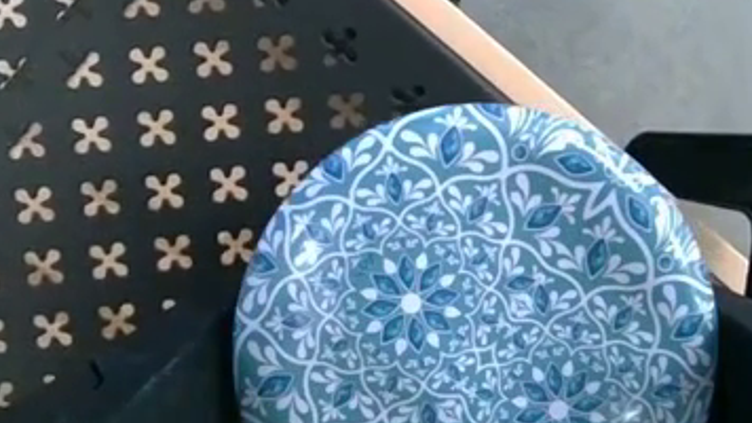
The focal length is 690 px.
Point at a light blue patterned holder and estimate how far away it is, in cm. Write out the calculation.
Pixel: (480, 326)
Opposite edges: (235, 332), (717, 332)
Size in the image = 717 - 235 = 482 px
Actual size ≈ 6.1 cm
Distance from the camera = focal length · actual size / size in the image = 690 · 6.1 / 482 = 8.7 cm
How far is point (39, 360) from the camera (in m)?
0.123
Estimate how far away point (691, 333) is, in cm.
8.5
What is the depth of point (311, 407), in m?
0.084
